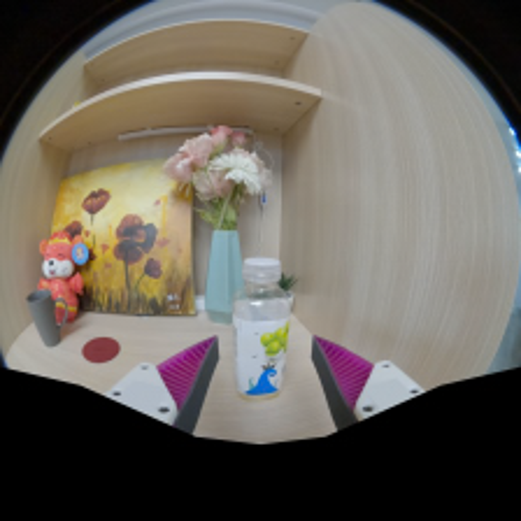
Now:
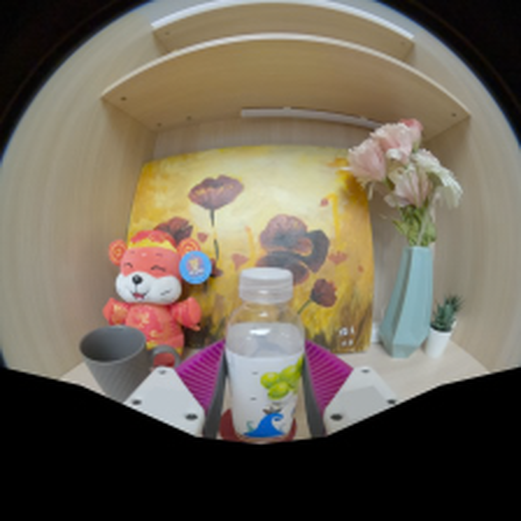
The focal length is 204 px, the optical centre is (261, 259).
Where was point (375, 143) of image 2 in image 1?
[180, 155]
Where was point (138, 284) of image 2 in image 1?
[51, 266]
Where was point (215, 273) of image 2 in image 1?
[92, 257]
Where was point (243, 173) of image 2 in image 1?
[112, 186]
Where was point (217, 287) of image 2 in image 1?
[94, 266]
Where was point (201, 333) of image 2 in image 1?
[87, 298]
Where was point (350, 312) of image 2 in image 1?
[172, 283]
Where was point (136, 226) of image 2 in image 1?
[55, 228]
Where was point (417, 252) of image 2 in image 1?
[217, 234]
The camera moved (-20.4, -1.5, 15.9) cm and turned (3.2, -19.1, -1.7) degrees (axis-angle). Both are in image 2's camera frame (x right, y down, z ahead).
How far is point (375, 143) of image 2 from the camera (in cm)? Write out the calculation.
Match in image 1: (180, 155)
Lens distortion: too large to triangulate
Depth by eye: about 22.7 cm
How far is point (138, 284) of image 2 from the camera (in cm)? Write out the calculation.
Match in image 1: (51, 266)
Lens distortion: too large to triangulate
Depth by eye: about 24.5 cm
